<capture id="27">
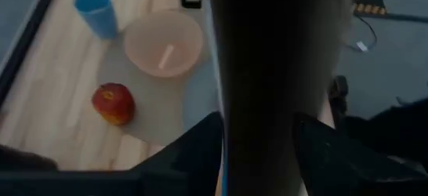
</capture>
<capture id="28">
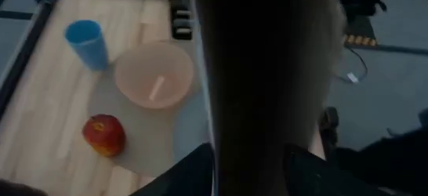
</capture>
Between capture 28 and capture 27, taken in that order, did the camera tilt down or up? Down
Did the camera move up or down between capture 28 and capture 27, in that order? Down
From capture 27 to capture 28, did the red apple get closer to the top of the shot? No
